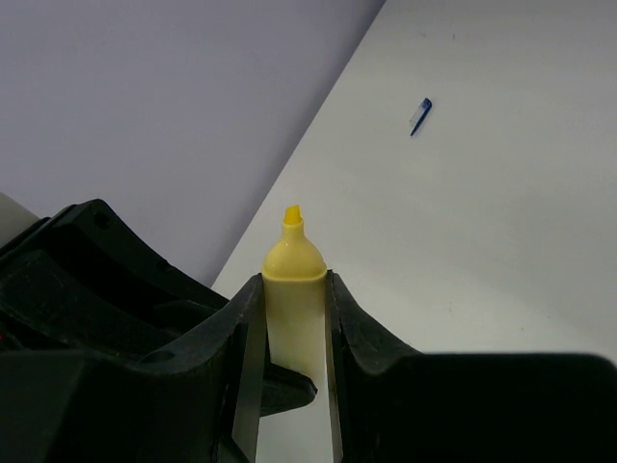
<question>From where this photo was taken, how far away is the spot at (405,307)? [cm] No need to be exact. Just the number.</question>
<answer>37</answer>
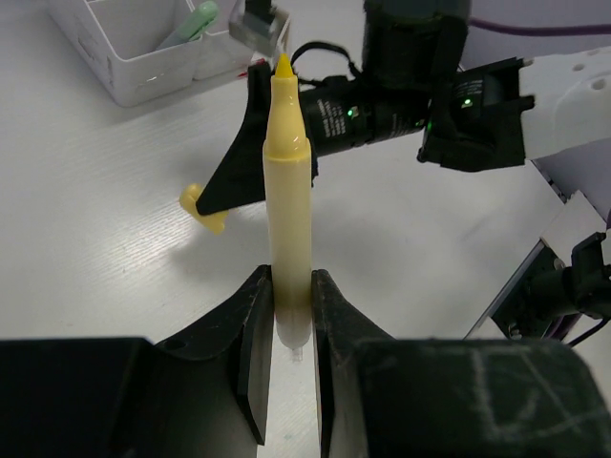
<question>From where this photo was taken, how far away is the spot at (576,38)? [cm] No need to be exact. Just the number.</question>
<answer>60</answer>
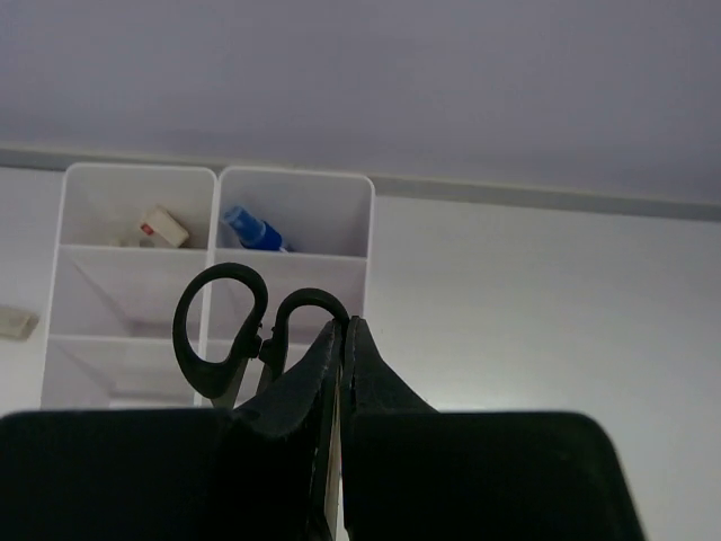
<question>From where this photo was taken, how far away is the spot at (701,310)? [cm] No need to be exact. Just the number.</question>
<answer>38</answer>
